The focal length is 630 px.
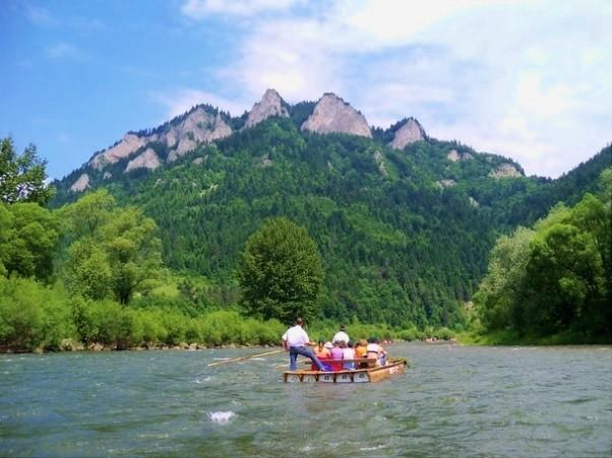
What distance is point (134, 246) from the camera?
69688mm

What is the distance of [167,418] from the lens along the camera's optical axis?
15.8 metres

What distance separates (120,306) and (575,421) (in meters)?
52.8

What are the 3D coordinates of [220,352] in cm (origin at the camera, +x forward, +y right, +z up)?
(6059, -821, -1185)

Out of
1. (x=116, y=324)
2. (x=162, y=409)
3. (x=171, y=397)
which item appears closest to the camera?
(x=162, y=409)

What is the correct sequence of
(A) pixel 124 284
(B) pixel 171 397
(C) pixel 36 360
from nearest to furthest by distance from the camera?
(B) pixel 171 397 → (C) pixel 36 360 → (A) pixel 124 284

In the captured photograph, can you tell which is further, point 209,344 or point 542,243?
point 209,344

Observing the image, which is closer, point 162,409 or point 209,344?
point 162,409

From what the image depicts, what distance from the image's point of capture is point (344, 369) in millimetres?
29234

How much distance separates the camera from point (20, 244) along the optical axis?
61.3m

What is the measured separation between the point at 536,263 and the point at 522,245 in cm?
693

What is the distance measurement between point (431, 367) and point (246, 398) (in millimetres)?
20040

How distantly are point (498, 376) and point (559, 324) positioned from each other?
39.4m

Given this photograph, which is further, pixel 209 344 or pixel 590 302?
pixel 209 344

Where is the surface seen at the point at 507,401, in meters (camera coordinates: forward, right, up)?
(18.77, 5.97, -5.11)

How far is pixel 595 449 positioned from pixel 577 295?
5098cm

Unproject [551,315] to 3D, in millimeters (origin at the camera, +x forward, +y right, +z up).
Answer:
(63312, 24515, -8629)

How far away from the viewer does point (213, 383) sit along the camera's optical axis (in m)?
26.2

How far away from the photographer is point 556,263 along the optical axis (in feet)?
194

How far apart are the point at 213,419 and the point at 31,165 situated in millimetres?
64416

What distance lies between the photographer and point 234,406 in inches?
713

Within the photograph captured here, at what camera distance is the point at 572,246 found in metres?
58.2

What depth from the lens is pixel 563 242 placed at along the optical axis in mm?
58688
